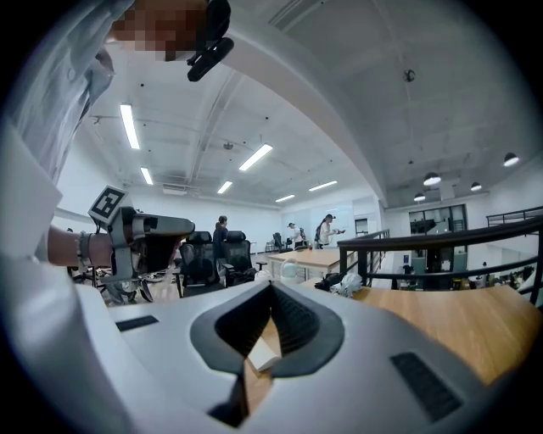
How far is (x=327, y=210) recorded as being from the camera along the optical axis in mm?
5306

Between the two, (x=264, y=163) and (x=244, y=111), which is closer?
(x=244, y=111)

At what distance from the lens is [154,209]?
166.49 inches

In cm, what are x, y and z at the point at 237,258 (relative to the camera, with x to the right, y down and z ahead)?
(-58.4, 68.8, 200.1)

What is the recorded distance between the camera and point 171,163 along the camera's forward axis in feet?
11.508

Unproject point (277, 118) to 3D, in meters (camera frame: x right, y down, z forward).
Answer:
(0.080, -2.235, 2.479)

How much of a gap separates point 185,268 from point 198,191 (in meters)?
4.462

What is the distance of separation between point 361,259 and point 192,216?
19.883 ft

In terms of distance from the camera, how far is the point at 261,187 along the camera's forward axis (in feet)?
21.359

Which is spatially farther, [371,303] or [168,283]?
[168,283]

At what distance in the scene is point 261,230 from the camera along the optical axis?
641.0 cm

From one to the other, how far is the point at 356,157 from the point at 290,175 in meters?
3.994

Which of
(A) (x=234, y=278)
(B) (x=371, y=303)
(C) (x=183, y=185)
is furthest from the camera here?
(C) (x=183, y=185)

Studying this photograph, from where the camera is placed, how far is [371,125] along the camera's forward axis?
220.2 centimetres

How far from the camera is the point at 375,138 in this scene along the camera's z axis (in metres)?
2.573

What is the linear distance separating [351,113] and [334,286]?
10.706ft

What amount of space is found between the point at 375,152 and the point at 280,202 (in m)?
4.652

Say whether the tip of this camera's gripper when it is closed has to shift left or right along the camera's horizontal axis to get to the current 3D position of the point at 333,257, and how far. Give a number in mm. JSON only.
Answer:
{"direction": "right", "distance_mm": 777}

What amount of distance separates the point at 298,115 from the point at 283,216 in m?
4.460

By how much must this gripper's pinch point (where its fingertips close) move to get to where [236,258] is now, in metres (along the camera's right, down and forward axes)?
(-0.602, 0.631, 1.880)

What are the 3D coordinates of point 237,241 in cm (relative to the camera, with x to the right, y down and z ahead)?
(-61.9, 43.3, 215.7)

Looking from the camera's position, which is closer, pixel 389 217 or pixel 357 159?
pixel 357 159

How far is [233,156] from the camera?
12.643 feet

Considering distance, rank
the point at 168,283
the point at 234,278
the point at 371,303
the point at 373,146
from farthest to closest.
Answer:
1. the point at 373,146
2. the point at 168,283
3. the point at 234,278
4. the point at 371,303

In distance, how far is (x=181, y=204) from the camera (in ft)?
16.166

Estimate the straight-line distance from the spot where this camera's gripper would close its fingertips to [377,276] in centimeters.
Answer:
97.6

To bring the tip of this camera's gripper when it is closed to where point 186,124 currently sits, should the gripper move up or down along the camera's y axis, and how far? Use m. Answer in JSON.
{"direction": "up", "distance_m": 2.150}
